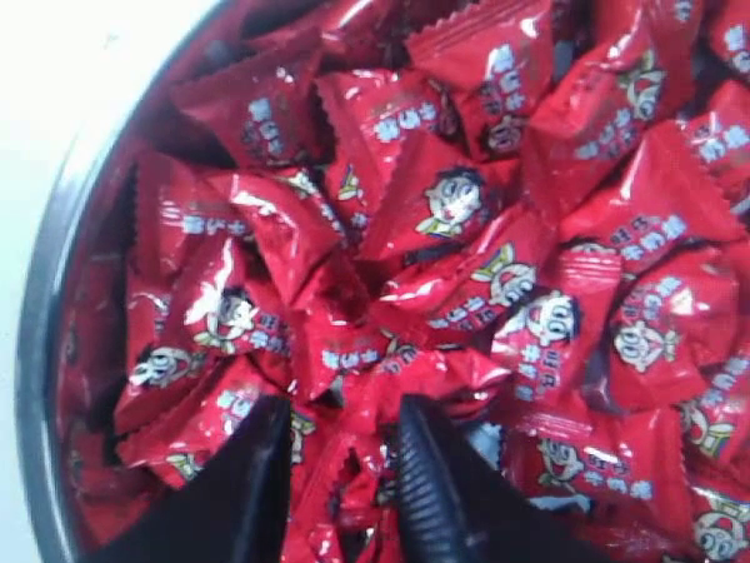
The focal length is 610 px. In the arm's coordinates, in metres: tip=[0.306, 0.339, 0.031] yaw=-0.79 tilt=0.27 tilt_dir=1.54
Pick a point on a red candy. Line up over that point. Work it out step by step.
Red candy: at (673, 328)
Where the gripper would land: (360, 404)
Gap right in the image: about 0.066 m
Gap up in the image: about 0.019 m
Image right, in the arm's axes = (cos(yaw), sin(yaw)) = (cos(-0.79), sin(-0.79)) = (0.704, -0.710)
Image up, in the arm's axes = (-sin(yaw), cos(yaw)) = (0.710, 0.704)
Move = gap right * image right + gap up * image up = 0.066 * (0.704, -0.710) + 0.019 * (0.710, 0.704) = (0.060, -0.033) m
New position = tip + move = (0.306, 0.339) + (0.060, -0.033) = (0.366, 0.306) m
Length of the move = sqrt(0.060^2 + (-0.033)^2) = 0.068 m
Lined up already (within 0.02 m)? 0.068 >= 0.02, so no
